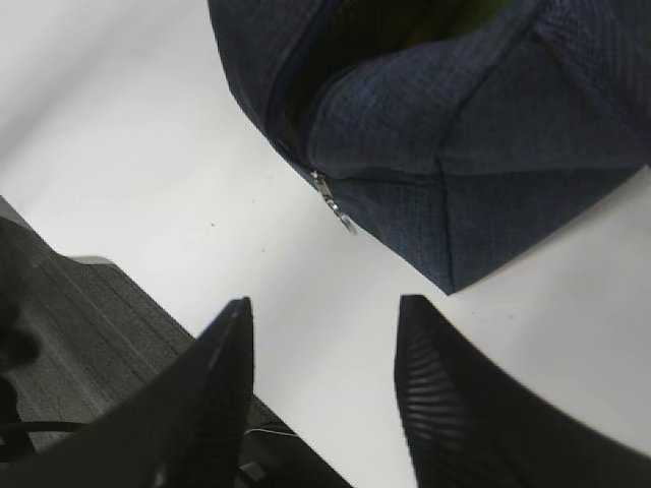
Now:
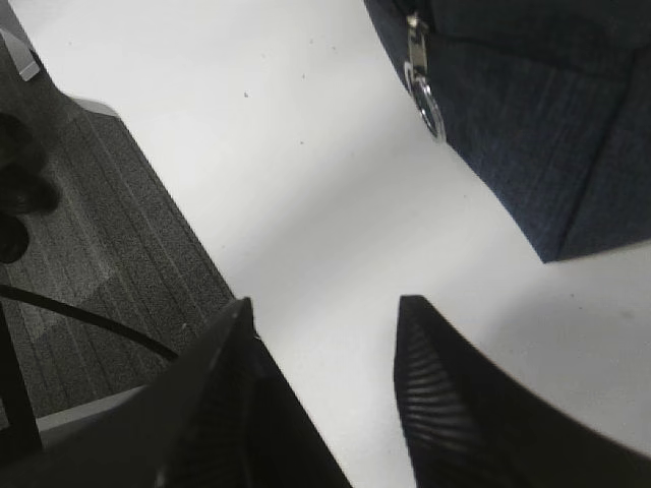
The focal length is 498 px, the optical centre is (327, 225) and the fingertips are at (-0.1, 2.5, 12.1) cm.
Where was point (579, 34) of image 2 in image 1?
[406, 169]
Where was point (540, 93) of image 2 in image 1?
[399, 198]
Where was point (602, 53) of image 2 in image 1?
[423, 175]
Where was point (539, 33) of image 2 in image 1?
[386, 170]
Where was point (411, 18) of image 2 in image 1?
[313, 173]
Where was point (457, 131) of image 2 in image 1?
[367, 223]
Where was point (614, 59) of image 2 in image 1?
[431, 176]
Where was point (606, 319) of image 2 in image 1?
[499, 323]
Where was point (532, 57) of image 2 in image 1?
[388, 181]
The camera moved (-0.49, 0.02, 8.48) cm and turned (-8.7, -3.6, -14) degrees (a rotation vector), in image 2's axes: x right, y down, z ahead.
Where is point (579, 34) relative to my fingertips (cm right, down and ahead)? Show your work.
Same point in image 1: (406, 169)
Lens distortion: small
With the camera's turn undone = (406, 169) rotated by (8.7, 3.6, 14) degrees = (462, 116)
Disparity in x = 462 - 579 = -117 px
Pixels from centre = 462 - 327 = 135 px
Depth = (focal length × move right - pixels from centre × move ahead) / disparity = (498 × (-0.49) - 135 × 8.48) / (-117) = (-244.02 - 1144.8) / (-117) = -1388.82 / (-117) = 11.9 cm
Right of the camera = (x - centre x) × depth / focal length = (579 - 327) × 11.9 / 498 = 6.0 cm
Down from the camera = (y - centre y) × depth / focal length = (34 - 225) × 11.9 / 498 = -4.6 cm
From the fingertips = (right, down, depth) - fingertips = (6.0, -4.6, 11.9) - (-0.1, 2.5, 12.1) = (6.1, -7.1, -0.2) cm
Would closing now pinch that exact spot? no
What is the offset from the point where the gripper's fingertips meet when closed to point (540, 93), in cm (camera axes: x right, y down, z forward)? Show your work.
Same point in image 1: (399, 198)
Lens distortion: small
With the camera's turn undone = (399, 198) rotated by (8.7, 3.6, 14) degrees = (446, 144)
Disparity in x = 446 - 540 = -94 px
Pixels from centre = 446 - 327 = 119 px
Depth = (focal length × move right - pixels from centre × move ahead) / disparity = (498 × (-0.49) - 119 × 8.48) / (-94) = (-244.02 - 1009.12) / (-94) = -1253.14 / (-94) = 13.3 cm
Right of the camera = (x - centre x) × depth / focal length = (540 - 327) × 13.3 / 498 = 5.7 cm
Down from the camera = (y - centre y) × depth / focal length = (93 - 225) × 13.3 / 498 = -3.5 cm
From the fingertips = (right, down, depth) - fingertips = (5.7, -3.5, 13.3) - (-0.1, 2.5, 12.1) = (5.8, -6.0, 1.2) cm
Would closing now pinch that exact spot? no
